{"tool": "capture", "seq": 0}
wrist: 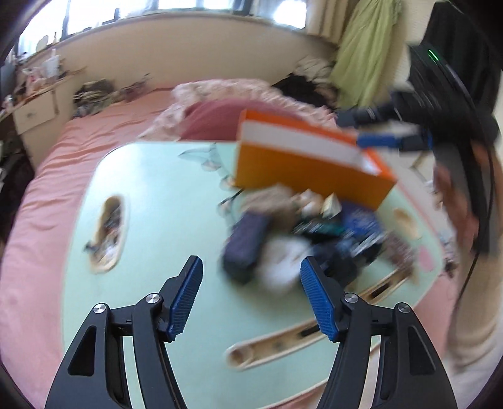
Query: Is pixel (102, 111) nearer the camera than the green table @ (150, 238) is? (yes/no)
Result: no
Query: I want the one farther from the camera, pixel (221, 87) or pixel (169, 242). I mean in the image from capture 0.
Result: pixel (221, 87)
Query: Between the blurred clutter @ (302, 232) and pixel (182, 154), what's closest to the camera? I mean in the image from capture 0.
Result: blurred clutter @ (302, 232)
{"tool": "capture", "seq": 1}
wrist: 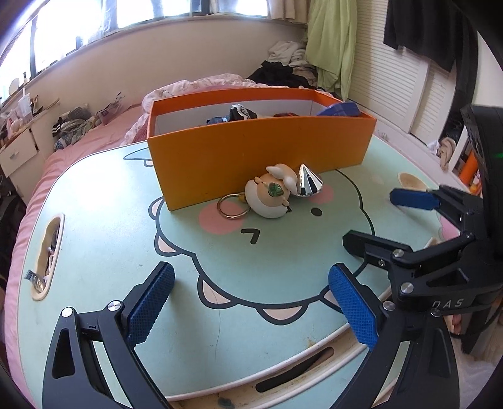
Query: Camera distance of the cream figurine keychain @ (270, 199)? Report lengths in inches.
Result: 5.2
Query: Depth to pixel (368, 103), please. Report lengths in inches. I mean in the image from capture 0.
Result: 35.1
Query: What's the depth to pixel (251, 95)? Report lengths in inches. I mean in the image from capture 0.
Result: 26.6
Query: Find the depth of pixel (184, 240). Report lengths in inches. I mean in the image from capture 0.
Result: 7.2
